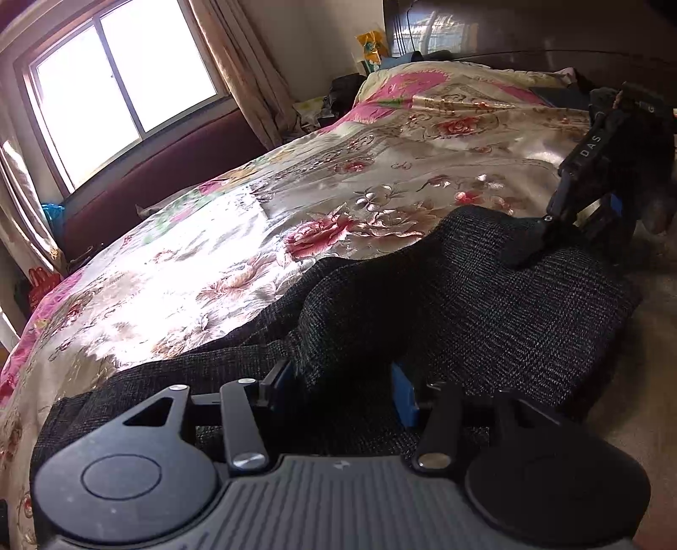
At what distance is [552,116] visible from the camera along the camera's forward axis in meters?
0.461

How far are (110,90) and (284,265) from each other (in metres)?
2.383

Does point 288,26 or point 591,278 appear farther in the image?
point 288,26

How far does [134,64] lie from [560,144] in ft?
8.337

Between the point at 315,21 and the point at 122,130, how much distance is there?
1.586 m

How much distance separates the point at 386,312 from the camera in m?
0.181

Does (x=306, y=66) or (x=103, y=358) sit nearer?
(x=103, y=358)

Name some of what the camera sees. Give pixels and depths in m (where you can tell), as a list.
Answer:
- window (123, 85)
- dark headboard (528, 30)
- floral bedspread (237, 253): 0.423 m

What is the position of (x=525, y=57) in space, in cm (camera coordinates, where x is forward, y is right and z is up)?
(68.5, 60.8, 76.7)

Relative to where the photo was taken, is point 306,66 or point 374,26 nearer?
point 374,26

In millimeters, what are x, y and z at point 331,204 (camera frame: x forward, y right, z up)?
(444, -11, 124)

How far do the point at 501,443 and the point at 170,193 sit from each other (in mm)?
2166

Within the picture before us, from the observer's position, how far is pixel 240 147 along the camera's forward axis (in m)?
1.871

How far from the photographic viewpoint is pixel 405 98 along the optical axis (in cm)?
78.8

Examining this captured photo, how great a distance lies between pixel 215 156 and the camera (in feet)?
6.013

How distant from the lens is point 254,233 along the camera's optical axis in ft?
1.513

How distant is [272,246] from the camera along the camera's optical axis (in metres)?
0.401

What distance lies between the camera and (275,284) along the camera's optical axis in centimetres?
32.7
